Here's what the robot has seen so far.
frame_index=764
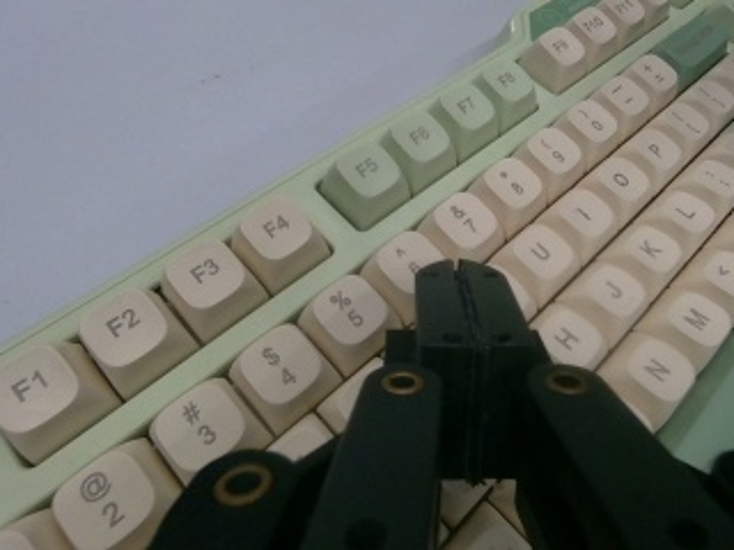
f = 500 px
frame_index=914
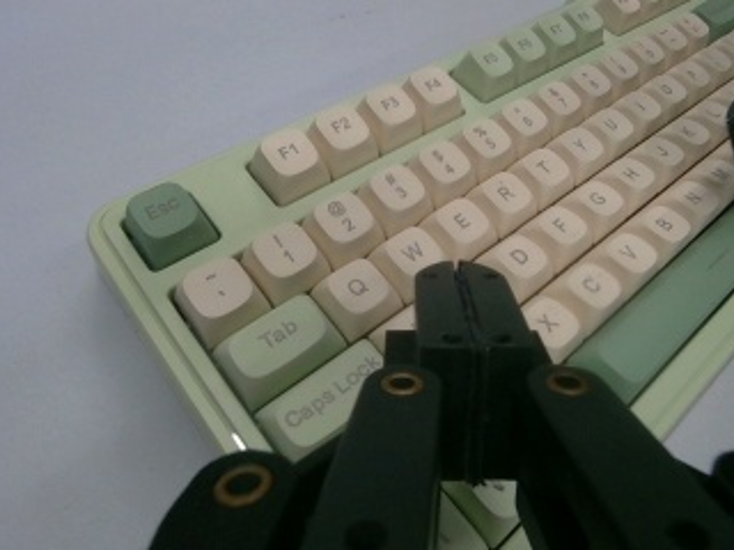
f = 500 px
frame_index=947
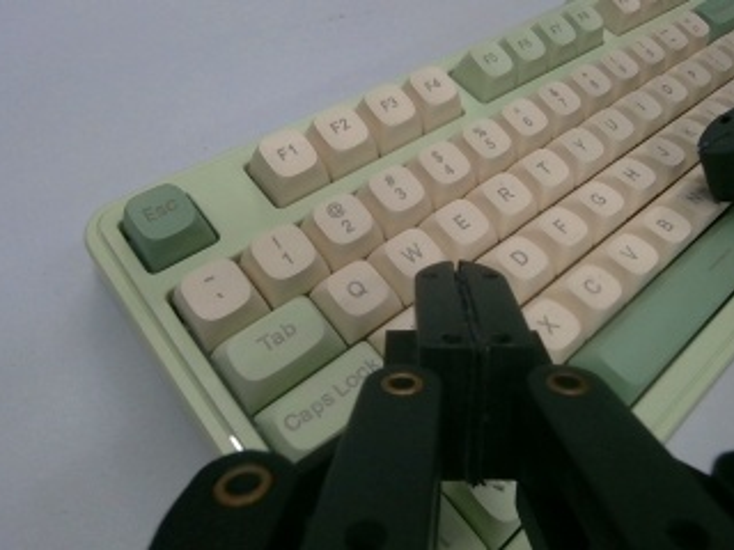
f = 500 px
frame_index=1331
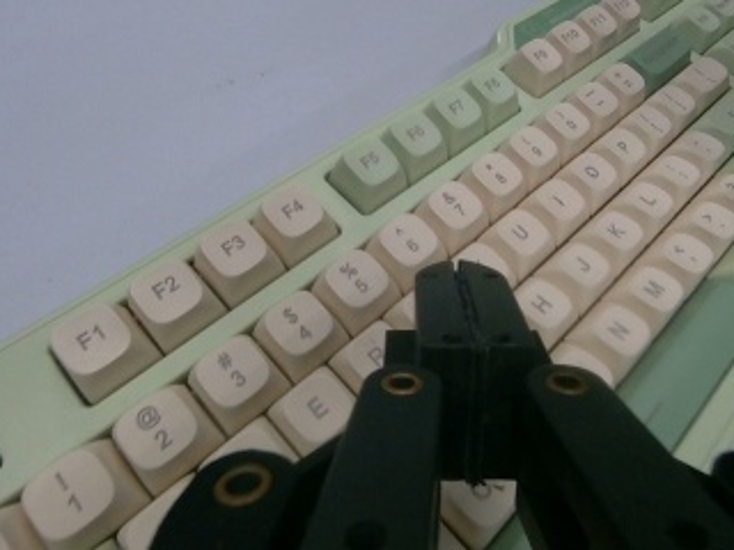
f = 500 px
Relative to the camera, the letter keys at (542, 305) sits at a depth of 5.2 inches.
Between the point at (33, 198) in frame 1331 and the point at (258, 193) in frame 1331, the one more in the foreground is the point at (258, 193) in frame 1331.
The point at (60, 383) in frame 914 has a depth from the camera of 5.7 inches.
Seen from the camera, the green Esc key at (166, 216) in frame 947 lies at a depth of 5.2 inches.
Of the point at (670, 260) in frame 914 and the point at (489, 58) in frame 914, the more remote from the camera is the point at (489, 58) in frame 914.
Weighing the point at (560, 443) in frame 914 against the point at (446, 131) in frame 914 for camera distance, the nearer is the point at (560, 443) in frame 914.
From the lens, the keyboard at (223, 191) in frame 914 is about 5.8 inches away.
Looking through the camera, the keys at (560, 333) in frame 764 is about 4.4 inches away.
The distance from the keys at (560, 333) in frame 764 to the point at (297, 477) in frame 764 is 3.0 inches.
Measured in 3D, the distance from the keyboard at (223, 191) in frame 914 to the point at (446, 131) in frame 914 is 3.0 inches.
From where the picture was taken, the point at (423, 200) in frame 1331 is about 6.0 inches away.
